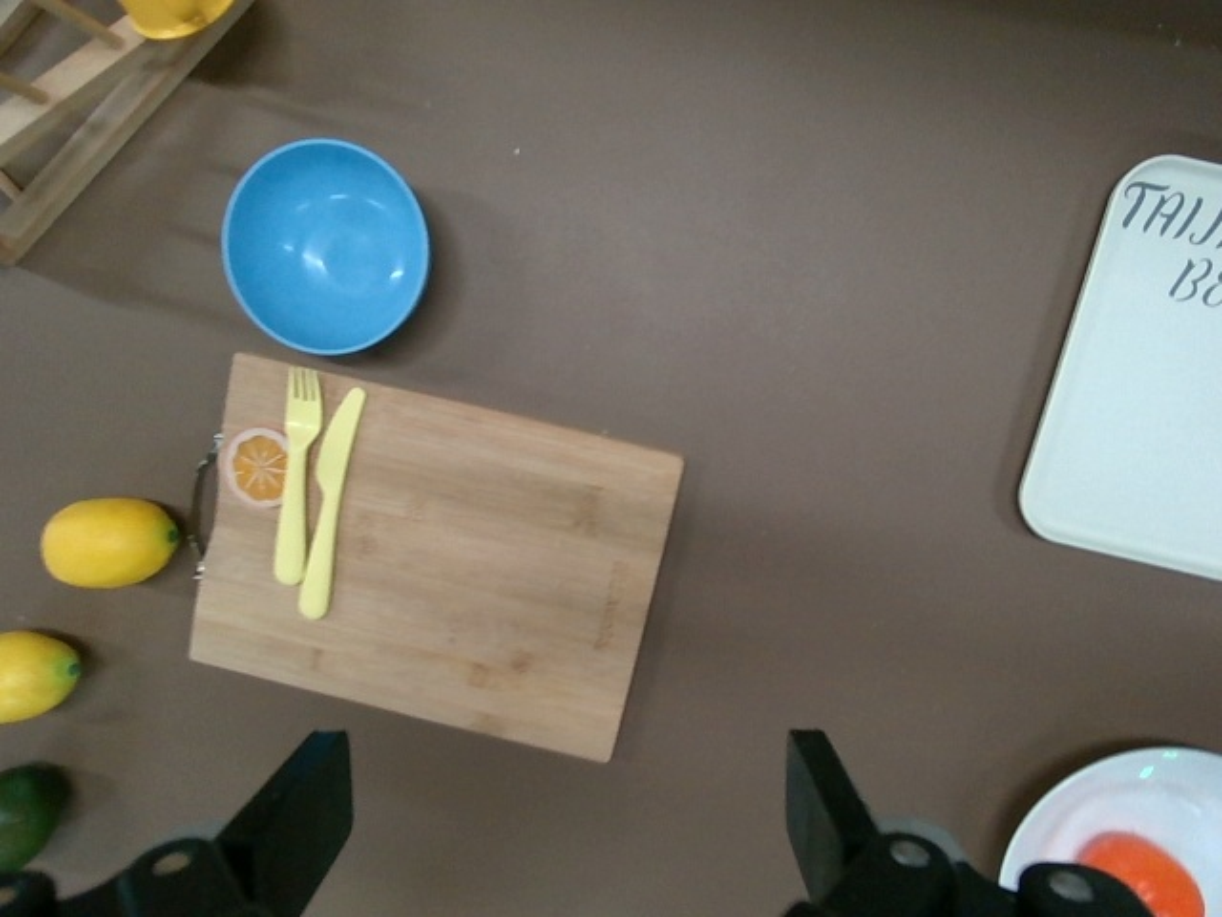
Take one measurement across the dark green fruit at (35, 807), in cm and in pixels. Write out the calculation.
True size ≈ 6.4 cm
Endpoints: (35, 765), (35, 854)
Size in the image = 854 - 765 = 89 px
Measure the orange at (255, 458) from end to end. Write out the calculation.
True size ≈ 5.3 cm
Endpoints: (248, 500), (260, 429)
Size in the image = √((260 - 248)² + (500 - 429)²) = 72 px
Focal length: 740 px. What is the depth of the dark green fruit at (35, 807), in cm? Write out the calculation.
Depth = focal length × true size / size in the image = 740 × 6.4 / 89 = 53.2 cm
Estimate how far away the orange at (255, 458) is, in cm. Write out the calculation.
Depth = focal length × true size / size in the image = 740 × 5.3 / 72 = 54.5 cm
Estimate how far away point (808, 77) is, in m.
0.496
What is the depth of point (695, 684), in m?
0.553
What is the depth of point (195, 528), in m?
0.552
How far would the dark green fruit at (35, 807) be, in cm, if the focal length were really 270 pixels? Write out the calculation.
Depth = focal length × true size / size in the image = 270 × 6.4 / 89 = 19.4 cm
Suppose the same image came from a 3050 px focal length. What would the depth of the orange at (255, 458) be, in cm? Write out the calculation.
Depth = focal length × true size / size in the image = 3050 × 5.3 / 72 = 224.5 cm
